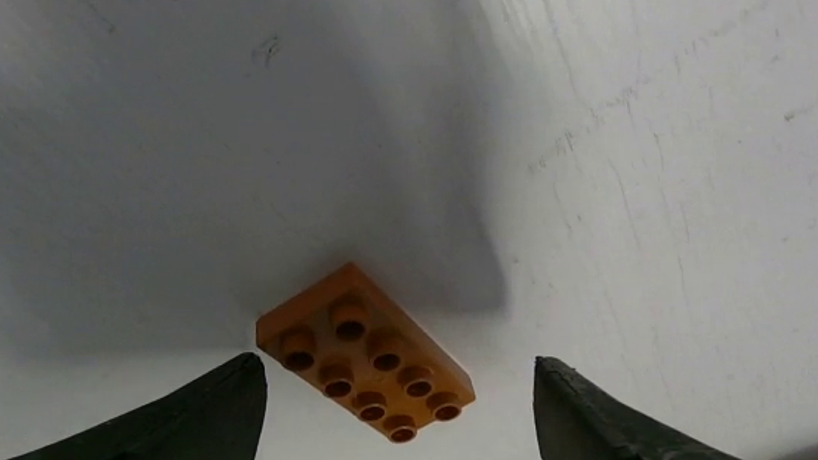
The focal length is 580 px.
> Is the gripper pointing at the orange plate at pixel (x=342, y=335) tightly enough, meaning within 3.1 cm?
yes
